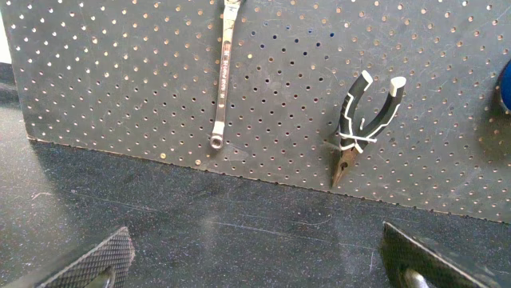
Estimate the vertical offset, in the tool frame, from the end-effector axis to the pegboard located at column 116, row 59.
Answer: Up by 0.025 m.
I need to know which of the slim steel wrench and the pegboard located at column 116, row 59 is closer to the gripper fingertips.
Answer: The slim steel wrench.
